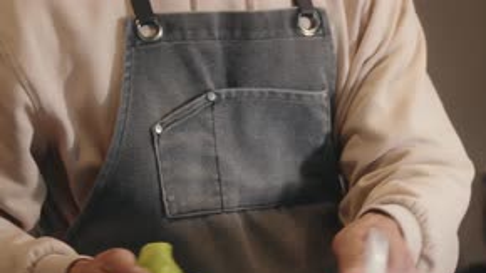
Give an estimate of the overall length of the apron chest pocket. It measures roughly 0.7ft.
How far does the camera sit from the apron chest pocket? It's roughly 10.4ft from the lens.
